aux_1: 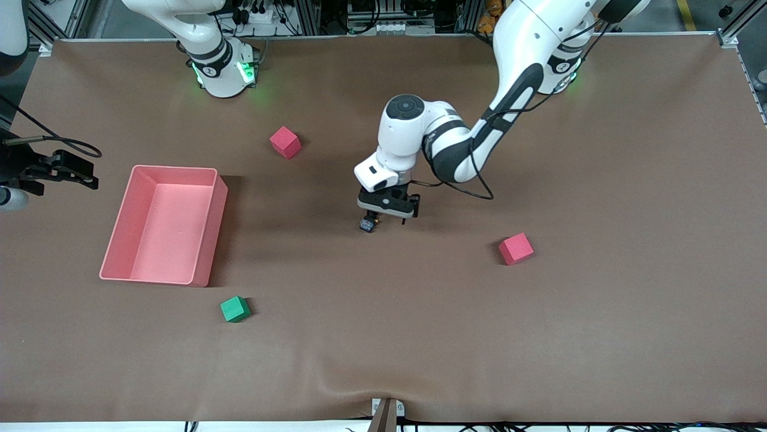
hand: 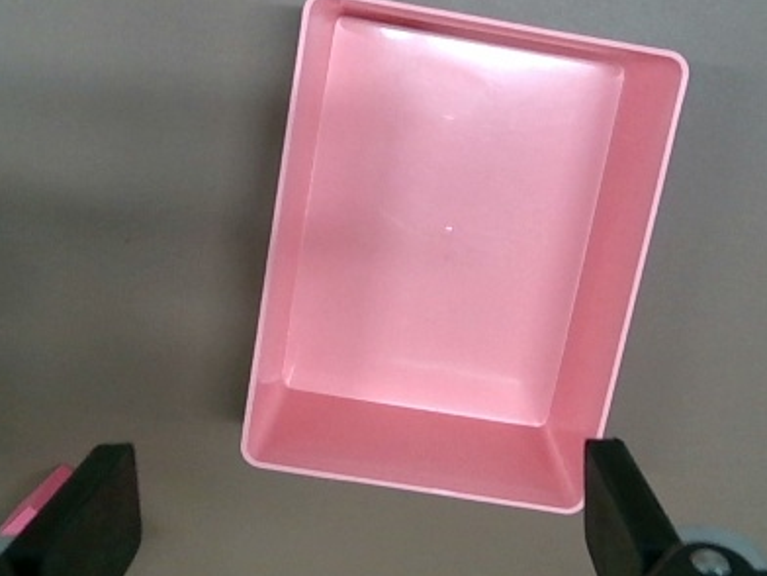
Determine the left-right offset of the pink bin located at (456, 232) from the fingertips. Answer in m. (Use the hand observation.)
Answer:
Right: 0.050 m
